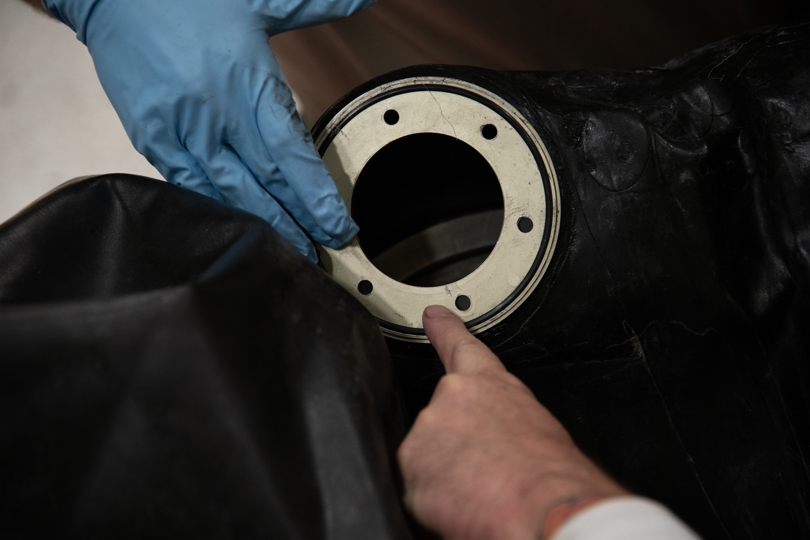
Give me the width of the metal ring seen at (x=512, y=179), please.
Options: 33.8 cm | 106.9 cm | 60.1 cm | 19.0 cm
19.0 cm
